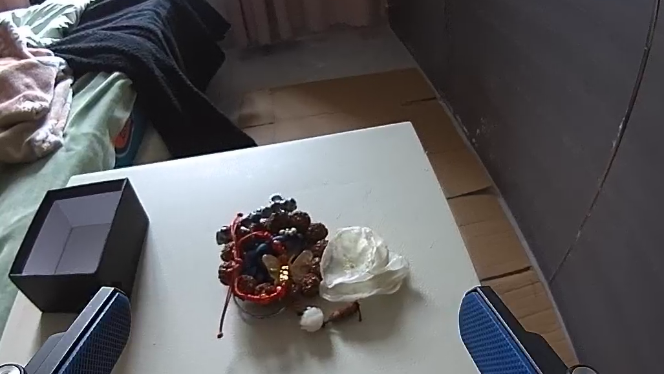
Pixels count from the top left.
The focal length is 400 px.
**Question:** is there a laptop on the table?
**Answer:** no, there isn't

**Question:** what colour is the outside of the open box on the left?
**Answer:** the outside of the box is black.

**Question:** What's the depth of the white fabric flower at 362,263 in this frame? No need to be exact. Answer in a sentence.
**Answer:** The camera is separated from the white fabric flower at 362,263 by 30 cm.

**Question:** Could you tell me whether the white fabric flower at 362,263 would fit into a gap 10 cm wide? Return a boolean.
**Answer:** True

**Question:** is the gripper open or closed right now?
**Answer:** it's open

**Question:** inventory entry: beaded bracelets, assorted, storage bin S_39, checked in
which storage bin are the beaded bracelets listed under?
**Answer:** they're listed under storage bin S_39.

